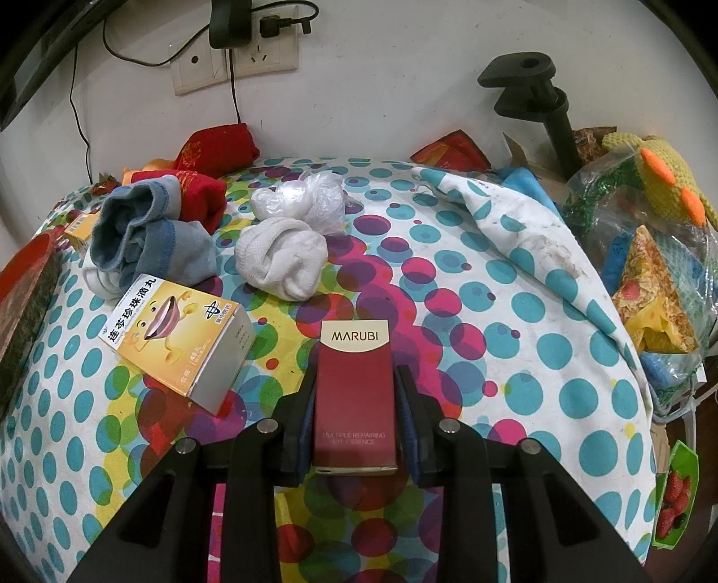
- Tell me the distance from the viewpoint to the point at (308, 337). Give it in centimetres. No need to be exact. Leave out the unit.
= 15
- Is the point at (496, 409) further back in the scene than the point at (416, 191)? Reply YES or NO.
= NO.
- the depth at the point at (504, 113) in centimetres? No need to be exact. Leave out the unit.
= 20
